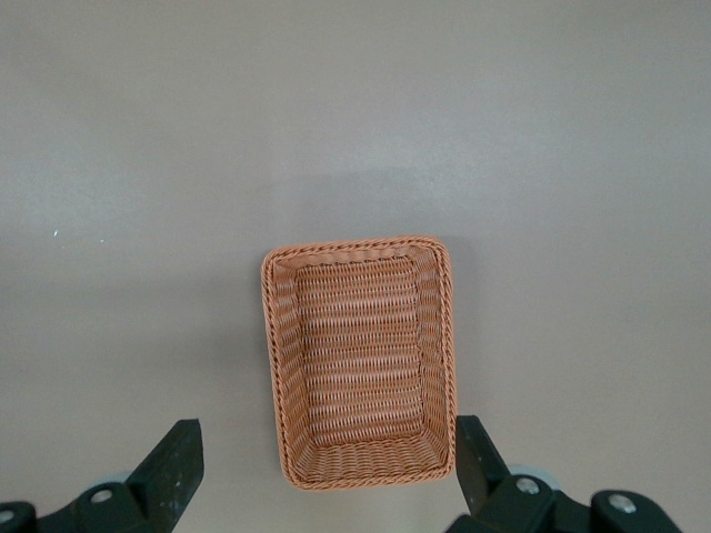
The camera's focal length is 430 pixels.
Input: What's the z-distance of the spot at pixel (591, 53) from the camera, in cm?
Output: around 58 cm
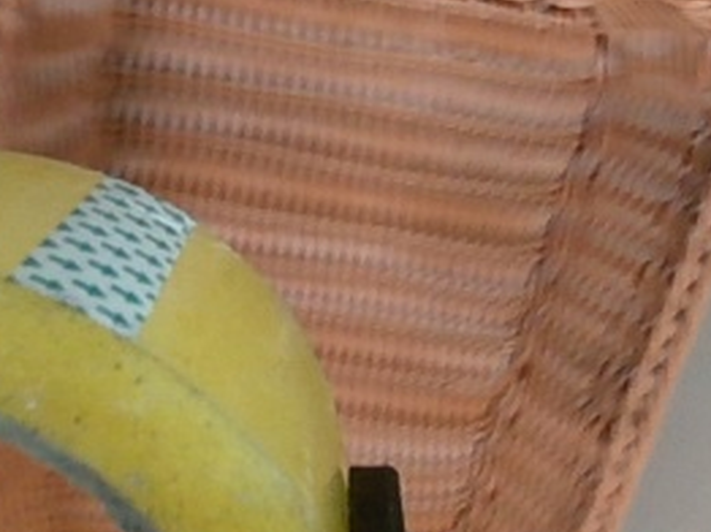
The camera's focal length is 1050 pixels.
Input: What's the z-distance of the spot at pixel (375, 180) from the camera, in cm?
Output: around 37 cm
